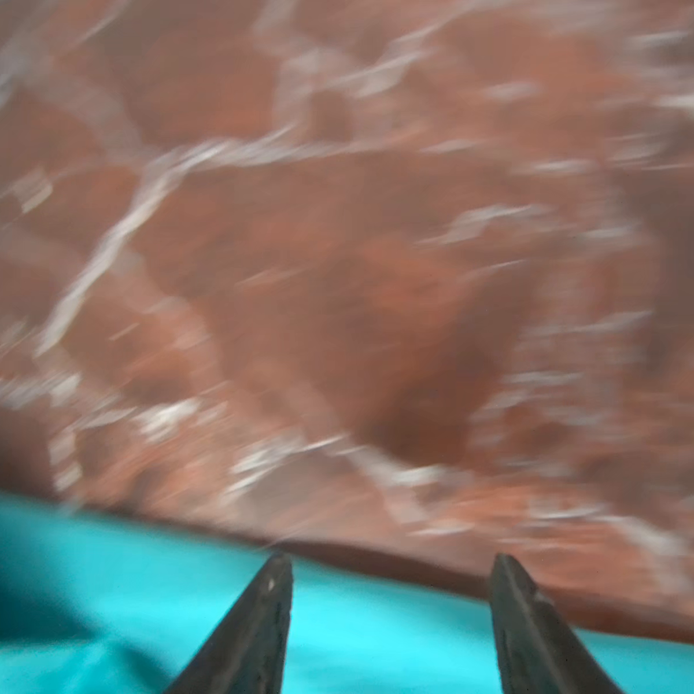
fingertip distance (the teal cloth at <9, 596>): 0.145 m
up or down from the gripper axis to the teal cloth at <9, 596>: down
